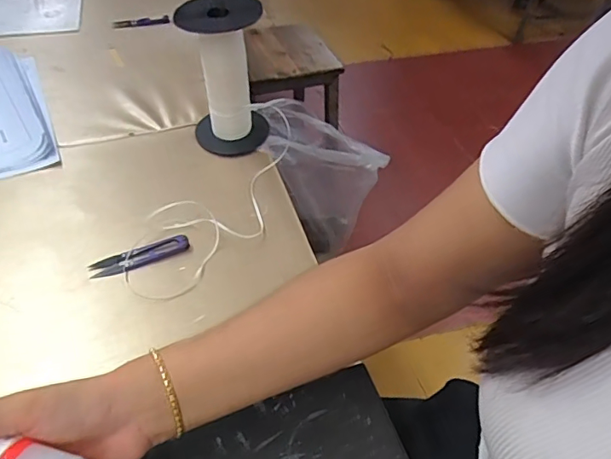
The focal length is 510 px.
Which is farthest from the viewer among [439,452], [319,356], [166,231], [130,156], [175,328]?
[130,156]

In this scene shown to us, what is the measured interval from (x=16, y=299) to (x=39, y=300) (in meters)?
0.020

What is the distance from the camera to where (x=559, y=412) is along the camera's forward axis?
233 millimetres

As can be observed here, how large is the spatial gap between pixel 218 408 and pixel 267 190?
30.5 centimetres

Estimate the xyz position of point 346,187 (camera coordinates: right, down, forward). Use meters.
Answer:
(0.057, -0.061, 0.734)

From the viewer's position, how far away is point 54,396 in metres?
0.291

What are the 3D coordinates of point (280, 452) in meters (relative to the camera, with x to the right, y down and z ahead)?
(-0.019, 0.162, 0.373)

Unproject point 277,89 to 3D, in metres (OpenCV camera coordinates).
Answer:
(-0.070, -0.343, 1.233)

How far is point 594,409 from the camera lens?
0.725ft

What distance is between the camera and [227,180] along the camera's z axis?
0.608 m

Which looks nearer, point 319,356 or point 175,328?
point 319,356

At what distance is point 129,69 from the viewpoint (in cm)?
76.6

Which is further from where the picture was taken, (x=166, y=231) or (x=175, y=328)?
(x=166, y=231)

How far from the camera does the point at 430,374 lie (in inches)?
26.28

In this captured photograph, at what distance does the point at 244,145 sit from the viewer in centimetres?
65.0

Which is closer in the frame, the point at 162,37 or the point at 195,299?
the point at 195,299

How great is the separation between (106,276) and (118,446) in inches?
8.64

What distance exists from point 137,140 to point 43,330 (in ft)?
0.982

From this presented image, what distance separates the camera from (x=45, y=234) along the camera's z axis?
1.739 feet

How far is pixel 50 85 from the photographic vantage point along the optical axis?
0.723 metres

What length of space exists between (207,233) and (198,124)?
0.617 feet

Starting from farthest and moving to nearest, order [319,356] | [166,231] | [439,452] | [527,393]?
[166,231] > [439,452] > [319,356] > [527,393]

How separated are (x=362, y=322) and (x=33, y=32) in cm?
78.0
